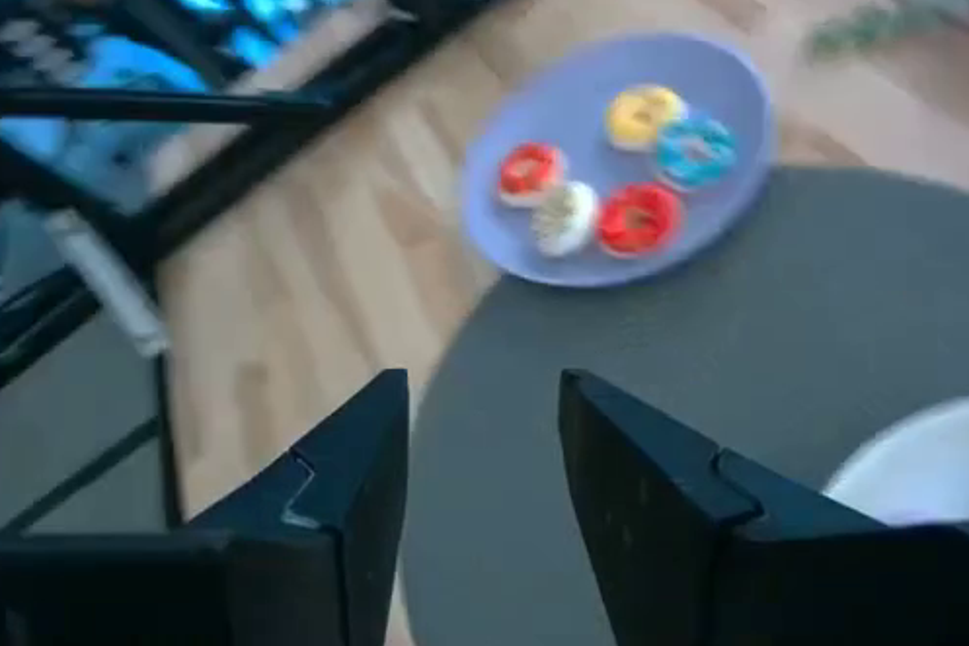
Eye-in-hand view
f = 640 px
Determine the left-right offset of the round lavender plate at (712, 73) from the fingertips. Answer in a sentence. To line the gripper up with the round lavender plate at (712, 73), it needs to move 161 mm right.
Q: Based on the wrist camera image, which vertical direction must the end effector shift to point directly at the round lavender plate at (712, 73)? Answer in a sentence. For the jaws to point directly at the round lavender plate at (712, 73), the camera frame direction is up.
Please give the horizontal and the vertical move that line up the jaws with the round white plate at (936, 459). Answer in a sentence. Relative to where the gripper currently aims, the round white plate at (936, 459) lies 198 mm right and 99 mm down.
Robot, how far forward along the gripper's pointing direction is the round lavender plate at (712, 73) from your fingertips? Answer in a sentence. The forward offset of the round lavender plate at (712, 73) from the gripper's fingertips along the approach axis is 324 mm.
